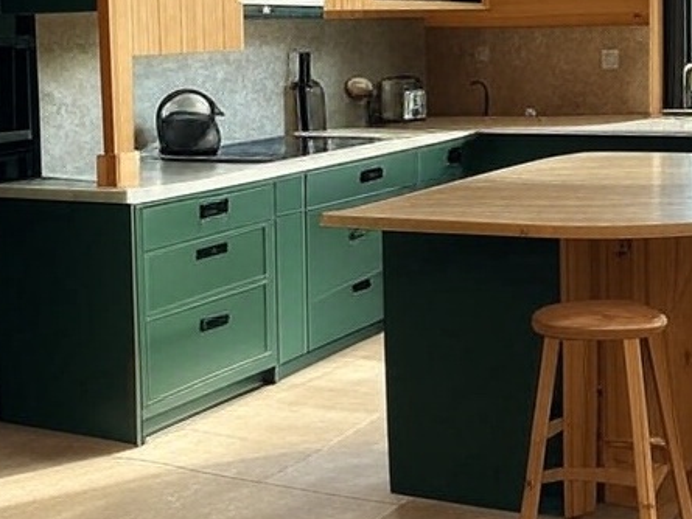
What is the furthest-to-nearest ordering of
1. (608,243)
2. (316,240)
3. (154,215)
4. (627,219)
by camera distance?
(316,240) → (154,215) → (608,243) → (627,219)

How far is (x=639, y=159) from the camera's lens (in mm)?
3722

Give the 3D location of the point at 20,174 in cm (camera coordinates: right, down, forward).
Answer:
(-107, -29, 426)

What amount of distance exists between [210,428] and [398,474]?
0.94m

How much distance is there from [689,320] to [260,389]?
1.82 m

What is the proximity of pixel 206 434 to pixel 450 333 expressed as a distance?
118 centimetres

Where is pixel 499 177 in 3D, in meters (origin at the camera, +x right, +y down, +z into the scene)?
(0.44, -0.23, 3.47)

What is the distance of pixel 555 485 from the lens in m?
3.18

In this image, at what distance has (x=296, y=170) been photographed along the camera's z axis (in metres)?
4.49

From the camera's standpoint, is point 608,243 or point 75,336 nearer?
point 608,243

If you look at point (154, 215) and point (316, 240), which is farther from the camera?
point (316, 240)

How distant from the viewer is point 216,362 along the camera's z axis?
426 centimetres

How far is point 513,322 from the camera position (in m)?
3.12

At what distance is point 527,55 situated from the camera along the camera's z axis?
246 inches

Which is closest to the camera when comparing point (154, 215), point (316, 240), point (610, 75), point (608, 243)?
point (608, 243)

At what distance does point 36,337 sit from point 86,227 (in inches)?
17.3

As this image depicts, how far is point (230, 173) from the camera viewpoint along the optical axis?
4.20 metres

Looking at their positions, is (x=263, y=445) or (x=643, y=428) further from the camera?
(x=263, y=445)

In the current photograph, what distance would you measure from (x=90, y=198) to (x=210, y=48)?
747mm

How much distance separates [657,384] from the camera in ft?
9.56

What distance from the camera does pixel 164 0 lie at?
4.08 m

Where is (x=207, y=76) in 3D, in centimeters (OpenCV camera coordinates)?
(-56, -75, 509)

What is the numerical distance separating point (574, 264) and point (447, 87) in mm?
3565
